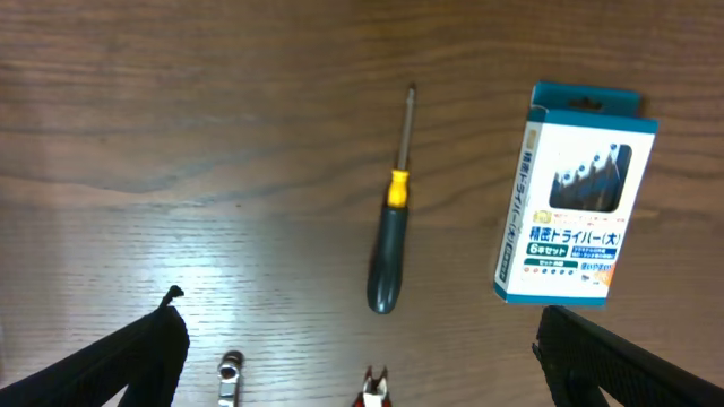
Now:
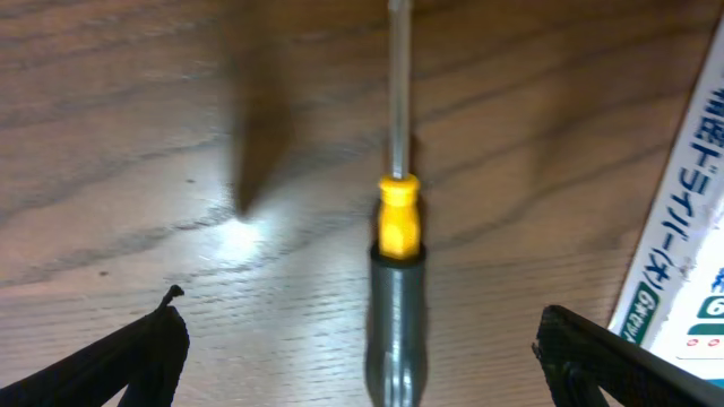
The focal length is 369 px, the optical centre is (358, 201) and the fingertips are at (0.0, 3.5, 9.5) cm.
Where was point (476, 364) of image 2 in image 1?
[426, 290]
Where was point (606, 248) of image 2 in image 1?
[492, 225]
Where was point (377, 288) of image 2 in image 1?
[384, 222]
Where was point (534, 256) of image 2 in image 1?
[458, 225]
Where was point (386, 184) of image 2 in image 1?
[395, 171]
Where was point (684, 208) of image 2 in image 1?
[518, 201]
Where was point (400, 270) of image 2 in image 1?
[397, 211]
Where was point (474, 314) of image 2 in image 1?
[427, 258]
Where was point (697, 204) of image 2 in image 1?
[521, 198]
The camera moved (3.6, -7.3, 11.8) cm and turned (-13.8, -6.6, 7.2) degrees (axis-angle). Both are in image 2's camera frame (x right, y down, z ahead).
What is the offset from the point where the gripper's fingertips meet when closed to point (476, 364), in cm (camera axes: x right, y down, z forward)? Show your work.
Match in image 1: (426, 290)
Lens distortion: small
With the camera's turn undone = (426, 290) rotated by (13.8, 6.6, -7.2) degrees = (474, 189)
Parallax in y = 189 − 364 = -175 px
Pixels from centre = 189 − 201 = -12 px
Depth = (focal length × move down − pixels from centre × move ahead) ÷ parallax = (369 × (-7.3) − (-12) × 11.8) ÷ (-175) = (-2693.7 − (-141.6)) ÷ (-175) = -2552.1 ÷ (-175) = 14.6 cm
Right of the camera = (x − centre x) × depth ÷ focal length = (476 − 358) × 14.6 ÷ 369 = 4.7 cm
Down from the camera = (y − centre y) × depth ÷ focal length = (364 − 201) × 14.6 ÷ 369 = 6.4 cm
Offset = (right, down, depth) − fingertips = (4.7, 6.4, 14.6) − (0.0, 3.5, 9.5) = (4.7, 2.9, 5.1) cm
If I closed now, would that point be between the fingertips? no
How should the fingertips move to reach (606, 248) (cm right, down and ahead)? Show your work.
Match in image 1: (492, 225)
Lens distortion: small
With the camera's turn undone = (492, 225) rotated by (13.8, 6.6, -7.2) degrees = (542, 113)
Parallax in y = 113 − 248 = -135 px
Pixels from centre = 113 − 201 = -88 px
Depth = (focal length × move down − pixels from centre × move ahead) ÷ parallax = (369 × (-7.3) − (-88) × 11.8) ÷ (-135) = (-2693.7 − (-1038.4)) ÷ (-135) = -1655.3 ÷ (-135) = 12.3 cm
Right of the camera = (x − centre x) × depth ÷ focal length = (606 − 358) × 12.3 ÷ 369 = 8.3 cm
Down from the camera = (y − centre y) × depth ÷ focal length = (248 − 201) × 12.3 ÷ 369 = 1.6 cm
Offset = (right, down, depth) − fingertips = (8.3, 1.6, 12.3) − (0.0, 3.5, 9.5) = (8.3, -1.9, 2.8) cm
If I closed now, would that point be between the fingertips? no
